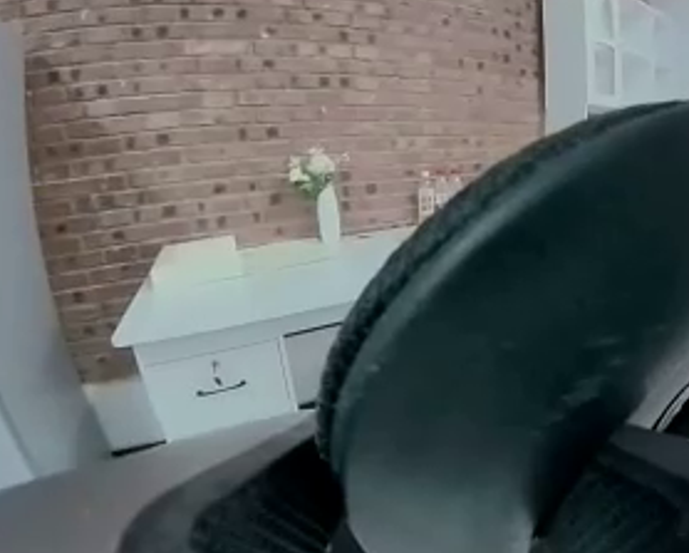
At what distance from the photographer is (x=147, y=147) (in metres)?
1.187

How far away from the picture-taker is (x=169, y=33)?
1094mm

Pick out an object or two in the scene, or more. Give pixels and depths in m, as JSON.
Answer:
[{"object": "backrest", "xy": [573, 328], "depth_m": 0.056}, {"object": "desk", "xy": [254, 288], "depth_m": 0.989}]

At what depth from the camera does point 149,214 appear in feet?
4.100

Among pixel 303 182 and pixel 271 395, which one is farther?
pixel 303 182

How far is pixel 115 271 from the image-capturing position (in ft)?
4.134

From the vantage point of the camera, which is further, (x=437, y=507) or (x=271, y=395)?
(x=271, y=395)

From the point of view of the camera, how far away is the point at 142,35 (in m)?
1.071

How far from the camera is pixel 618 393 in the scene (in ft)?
0.198

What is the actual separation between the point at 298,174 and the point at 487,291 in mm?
1244

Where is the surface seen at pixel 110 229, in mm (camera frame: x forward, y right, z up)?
(1219, -793, 140)

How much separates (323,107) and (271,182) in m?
0.335

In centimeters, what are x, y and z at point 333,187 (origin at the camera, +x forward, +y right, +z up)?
(132.5, -4.6, 31.6)

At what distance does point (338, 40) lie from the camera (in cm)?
126.2

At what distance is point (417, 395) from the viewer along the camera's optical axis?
0.209ft

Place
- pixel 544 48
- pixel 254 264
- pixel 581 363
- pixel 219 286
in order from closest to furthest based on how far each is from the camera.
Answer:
pixel 581 363 → pixel 219 286 → pixel 254 264 → pixel 544 48

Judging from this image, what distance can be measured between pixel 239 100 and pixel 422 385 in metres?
1.376

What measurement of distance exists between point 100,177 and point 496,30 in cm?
173.9
